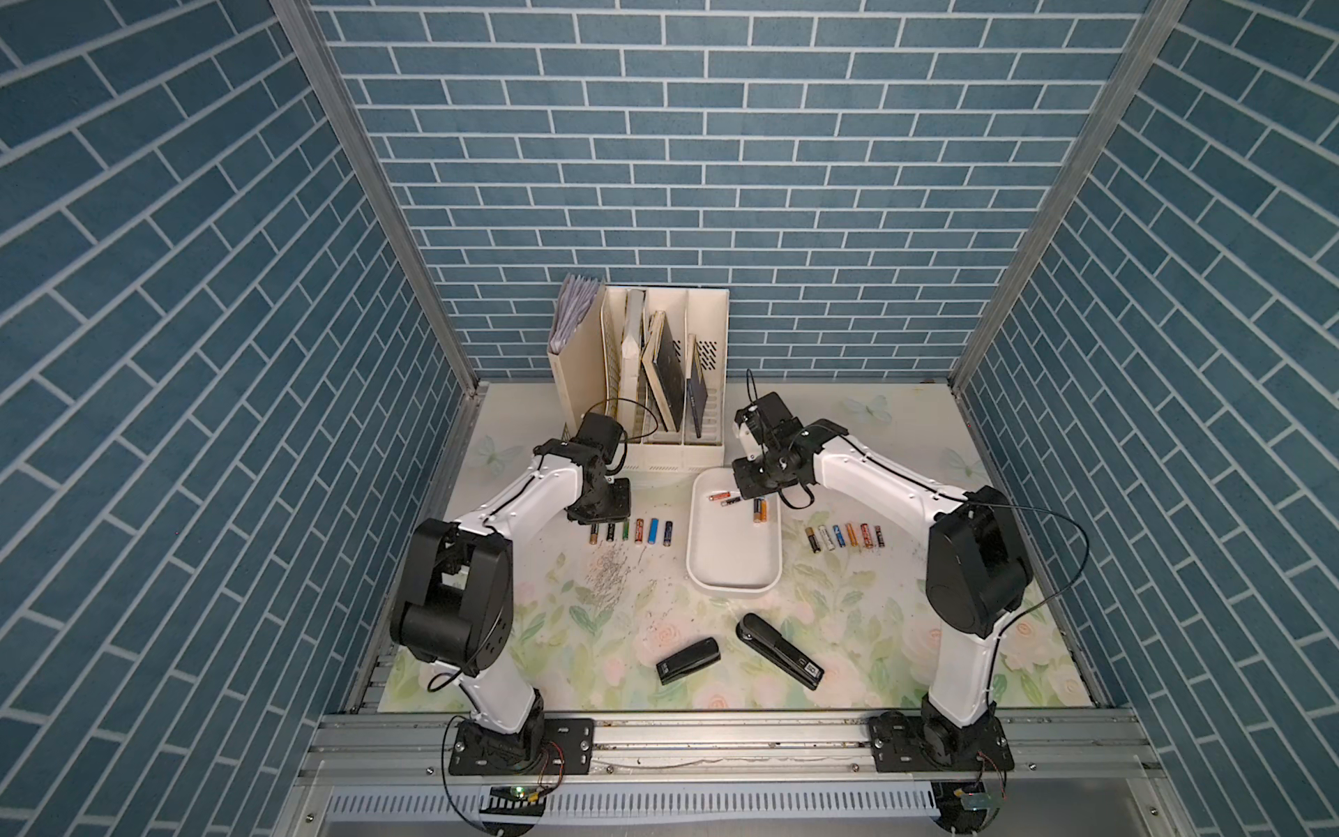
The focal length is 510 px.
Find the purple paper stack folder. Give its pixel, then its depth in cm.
(580, 292), 96.7 cm
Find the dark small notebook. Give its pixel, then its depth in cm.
(697, 394), 119.8 cm
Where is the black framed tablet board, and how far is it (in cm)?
(663, 372), 99.3 cm
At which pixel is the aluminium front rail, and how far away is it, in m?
(338, 748), 0.759 m
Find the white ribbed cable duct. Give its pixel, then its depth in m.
(342, 803), 0.711 m
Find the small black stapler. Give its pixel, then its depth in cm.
(705, 653), 80.0 cm
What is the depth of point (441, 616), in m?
0.47
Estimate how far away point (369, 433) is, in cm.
88.9
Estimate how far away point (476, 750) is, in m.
0.74
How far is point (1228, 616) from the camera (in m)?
0.64
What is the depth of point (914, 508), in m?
0.54
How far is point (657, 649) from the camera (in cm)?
84.6
